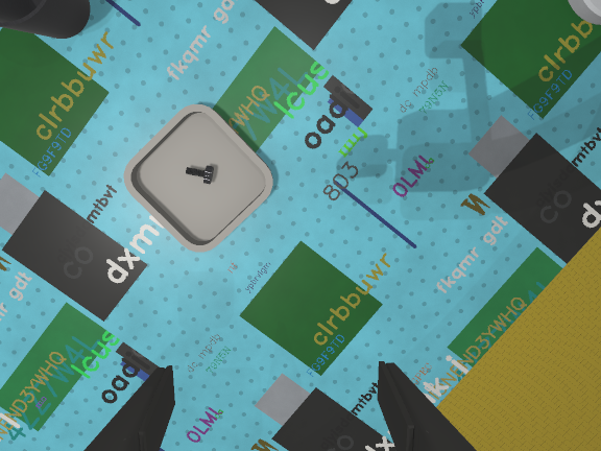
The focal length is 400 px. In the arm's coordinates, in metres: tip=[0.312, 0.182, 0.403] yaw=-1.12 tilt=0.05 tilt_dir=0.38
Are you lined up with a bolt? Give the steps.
Bolt: pixel (201, 173)
Spot straight below the gripper: (273, 213)
Error right in the image ≈ -0.074 m
Error up in the image ≈ 0.047 m
Image right, in the arm's axes = (cos(yaw), sin(yaw)) = (cos(-1.12), sin(-1.12)) = (0.436, -0.900)
Image up, in the arm's axes = (-sin(yaw), cos(yaw)) = (0.900, 0.436)
Move = error right × image right + error up × image up = -0.074 × (0.436, -0.900) + 0.047 × (0.900, 0.436) = (0.010, 0.087) m
New position = tip + move = (0.312, 0.182) + (0.010, 0.087) = (0.322, 0.269) m
Length of the move = √(0.010² + 0.087²) = 0.088 m
Lined up (within 0.02 m)? 0.088 ≥ 0.02, so no
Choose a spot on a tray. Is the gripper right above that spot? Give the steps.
Tray: pixel (188, 194)
Spot straight below the gripper: (273, 213)
Error right in the image ≈ -0.092 m
Error up in the image ≈ 0.023 m
Image right, in the arm's axes = (cos(yaw), sin(yaw)) = (cos(-1.12), sin(-1.12)) = (0.436, -0.900)
Image up, in the arm's axes = (-sin(yaw), cos(yaw)) = (0.900, 0.436)
Move = error right × image right + error up × image up = -0.092 × (0.436, -0.900) + 0.023 × (0.900, 0.436) = (-0.019, 0.093) m
New position = tip + move = (0.312, 0.182) + (-0.019, 0.093) = (0.293, 0.275) m
Length of the move = √((-0.019)² + 0.093²) = 0.095 m
Lined up (within 0.02 m)? 0.095 ≥ 0.02, so no
